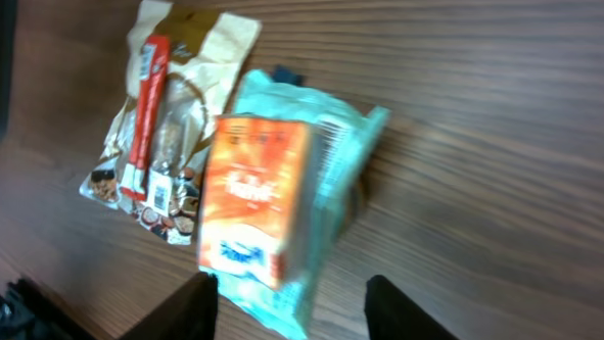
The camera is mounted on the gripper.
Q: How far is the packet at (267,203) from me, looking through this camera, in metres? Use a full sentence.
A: The packet at (267,203) sits 0.143 metres from the camera.
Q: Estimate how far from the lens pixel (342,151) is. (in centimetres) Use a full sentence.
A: The range from the camera to pixel (342,151) is 15.7 centimetres.
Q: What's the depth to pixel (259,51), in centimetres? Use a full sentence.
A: In this image, the depth of pixel (259,51) is roughly 29.2 centimetres.
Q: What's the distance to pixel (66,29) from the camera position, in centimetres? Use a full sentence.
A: Pixel (66,29) is at a depth of 41.2 centimetres.
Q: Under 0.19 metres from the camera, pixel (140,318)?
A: Nope
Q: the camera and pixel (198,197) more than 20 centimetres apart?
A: Yep
